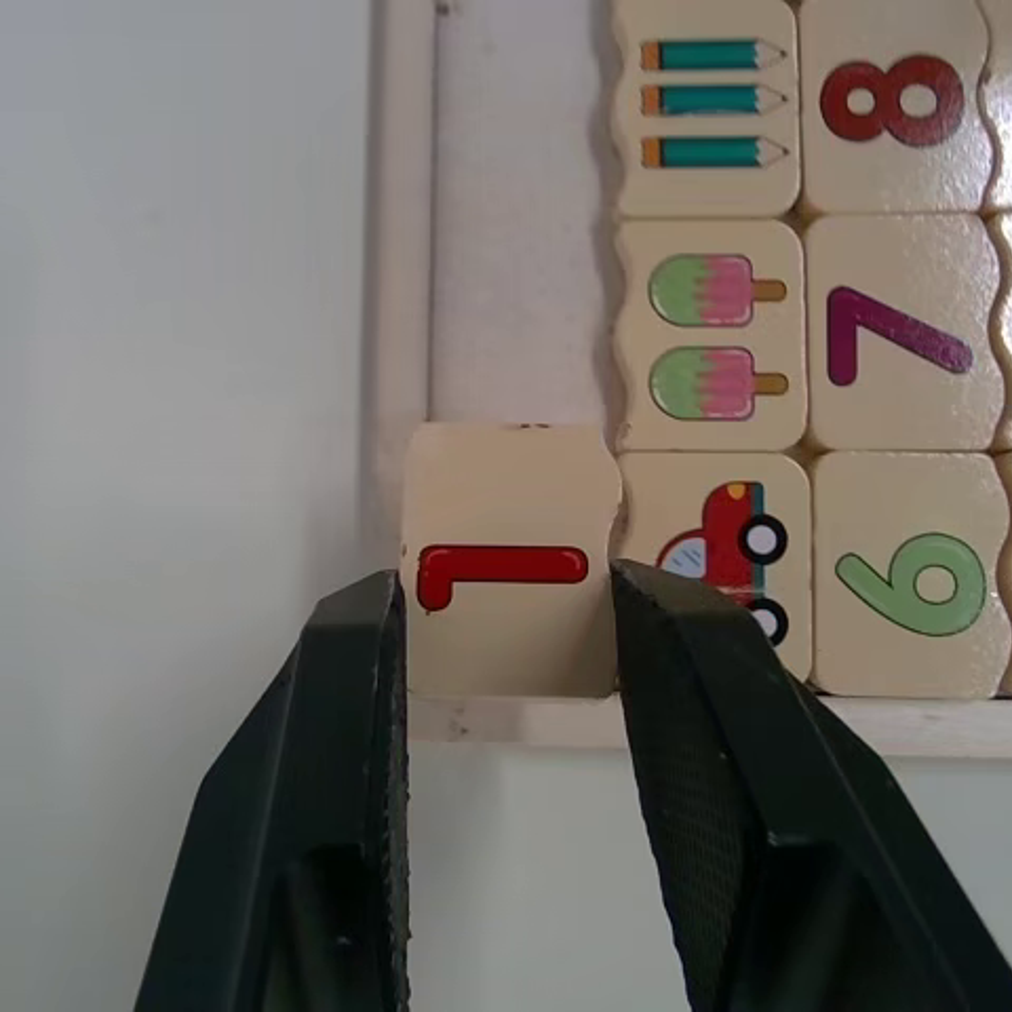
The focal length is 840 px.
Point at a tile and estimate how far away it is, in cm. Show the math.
Location: (909, 526)
Opposite edges: (910, 453), (913, 695)
Size in the image = √((913 - 910)² + (695 - 453)²) = 242 px
Real size ≈ 3.5 cm
Depth = focal length × real size / size in the image = 840 × 3.5 / 242 = 12.1 cm
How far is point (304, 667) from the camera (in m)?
0.074
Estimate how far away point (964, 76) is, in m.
0.124
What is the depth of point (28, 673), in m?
0.128
